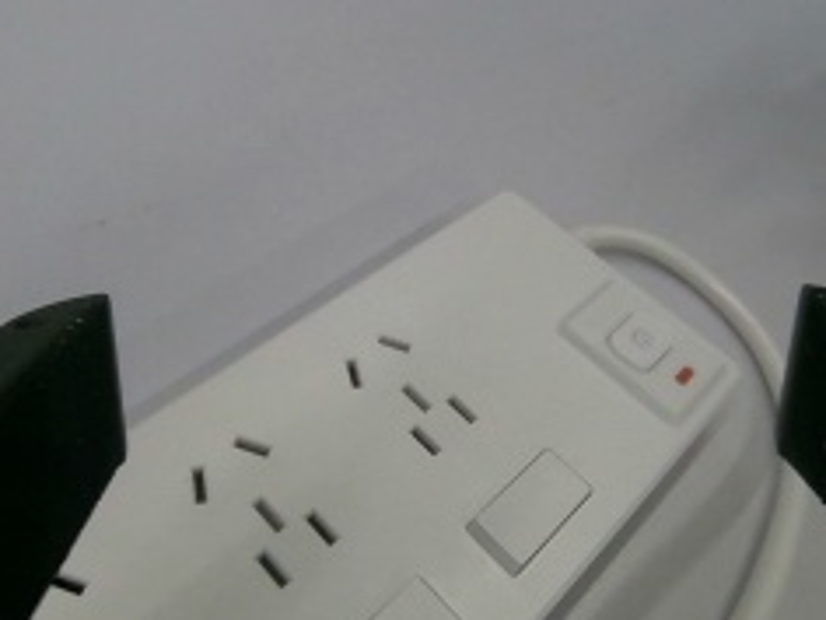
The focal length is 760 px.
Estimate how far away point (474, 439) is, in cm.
17.3
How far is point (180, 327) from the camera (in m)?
0.209
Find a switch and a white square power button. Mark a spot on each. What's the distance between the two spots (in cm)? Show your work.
Switch: pixel (523, 516), depth ≈ 16.2 cm
White square power button: pixel (642, 341), depth ≈ 19.7 cm
Difference across the image ≈ 5.1 cm
Depth difference = 19.7 − 16.2 = 3.5 cm
Distance = √(difference across the image² + depth difference²) = √(5.1² + 3.5²) = 6.2 cm
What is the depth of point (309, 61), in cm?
29.7
